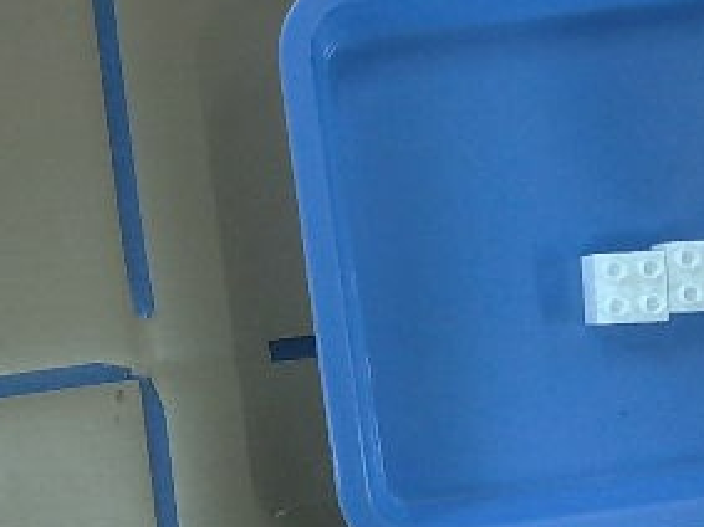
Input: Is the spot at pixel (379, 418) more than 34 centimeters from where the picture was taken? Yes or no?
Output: Yes.
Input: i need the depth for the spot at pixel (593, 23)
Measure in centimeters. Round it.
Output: It's about 56 centimeters away.
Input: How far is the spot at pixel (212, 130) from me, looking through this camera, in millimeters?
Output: 535 millimeters, roughly.
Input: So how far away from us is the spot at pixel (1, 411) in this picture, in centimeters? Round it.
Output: Looks like 51 centimeters.
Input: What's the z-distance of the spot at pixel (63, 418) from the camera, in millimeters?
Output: It's about 518 millimeters away.
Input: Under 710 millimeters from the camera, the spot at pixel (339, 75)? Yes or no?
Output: Yes.
